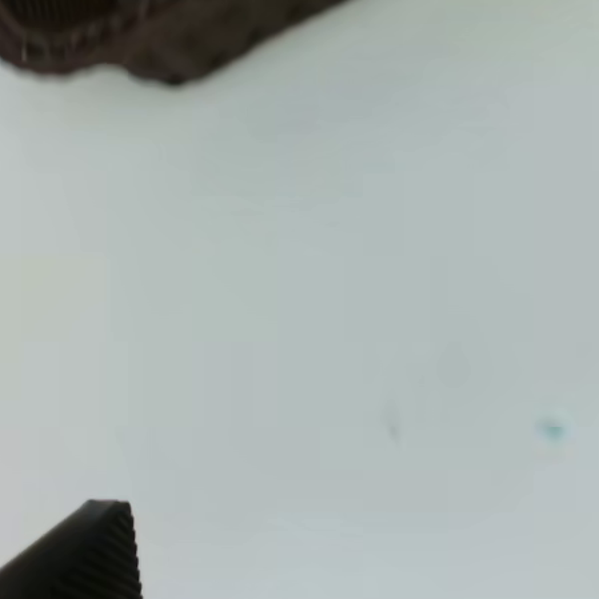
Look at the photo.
the dark basket at pixel 138,39 distance along gripper axis:
22.9 cm
offset from gripper axis to the dark basket at pixel 138,39:
left 9.1 cm and up 5.5 cm
